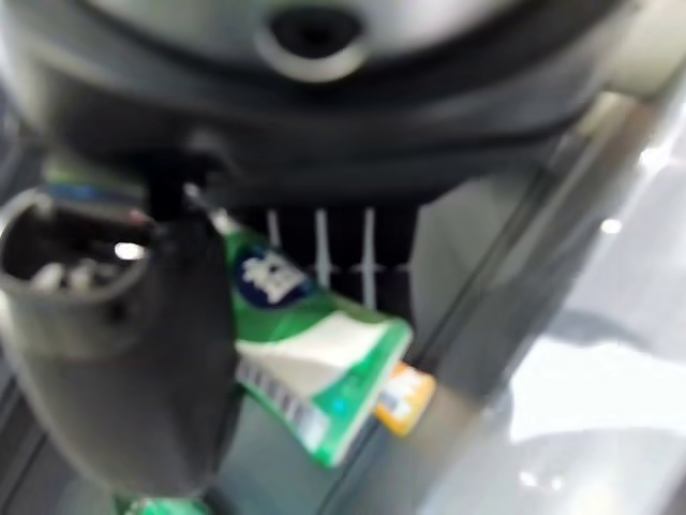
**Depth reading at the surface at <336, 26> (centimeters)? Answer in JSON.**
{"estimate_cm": 4}

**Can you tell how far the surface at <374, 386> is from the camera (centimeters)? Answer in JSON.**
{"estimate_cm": 8}

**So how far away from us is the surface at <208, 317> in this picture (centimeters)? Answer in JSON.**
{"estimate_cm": 7}

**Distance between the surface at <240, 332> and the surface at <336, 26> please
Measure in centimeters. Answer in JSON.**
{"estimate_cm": 7}

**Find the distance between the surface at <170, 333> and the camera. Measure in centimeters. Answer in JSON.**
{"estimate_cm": 7}

